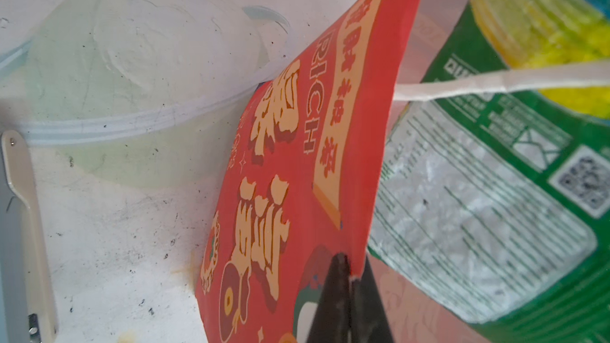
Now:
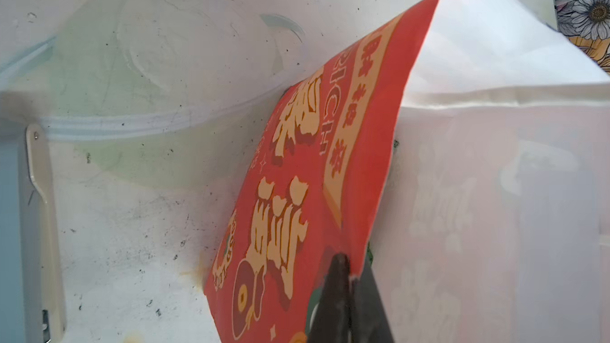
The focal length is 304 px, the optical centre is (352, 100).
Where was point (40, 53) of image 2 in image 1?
[15, 59]
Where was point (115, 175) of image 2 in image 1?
[100, 178]
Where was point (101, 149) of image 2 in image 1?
[84, 152]
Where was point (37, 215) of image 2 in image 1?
[18, 221]
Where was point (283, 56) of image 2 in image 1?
[269, 48]
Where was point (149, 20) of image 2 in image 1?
[126, 19]
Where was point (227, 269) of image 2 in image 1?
[213, 273]
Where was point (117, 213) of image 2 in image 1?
[103, 215]
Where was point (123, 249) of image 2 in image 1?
[112, 250]
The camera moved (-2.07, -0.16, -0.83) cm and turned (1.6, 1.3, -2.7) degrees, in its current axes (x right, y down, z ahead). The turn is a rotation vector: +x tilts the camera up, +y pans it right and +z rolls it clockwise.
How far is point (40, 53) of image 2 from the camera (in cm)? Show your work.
Same point in image 1: (15, 59)
Lens distortion: small
Without the rotation = (15, 59) rotated by (-1.6, -1.3, 2.7) degrees = (3, 50)
Shift in x = 3 - 40 = -37 px
Pixels from centre = 3 - 352 = -349 px
Depth = (focal length × move right - pixels from centre × move ahead) / shift = (304 × (-2.07) - (-349) × (-0.83)) / (-37) = (-629.28 - 289.67) / (-37) = -918.95 / (-37) = 24.8 cm
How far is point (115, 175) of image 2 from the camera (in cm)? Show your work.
Same point in image 1: (100, 178)
Lens distortion: small
Without the rotation = (100, 178) rotated by (-1.6, -1.3, 2.7) degrees = (83, 176)
Shift in x = 83 - 115 = -32 px
Pixels from centre = 83 - 352 = -269 px
Depth = (focal length × move right - pixels from centre × move ahead) / shift = (304 × (-2.07) - (-269) × (-0.83)) / (-32) = (-629.28 - 223.27) / (-32) = -852.55 / (-32) = 26.6 cm
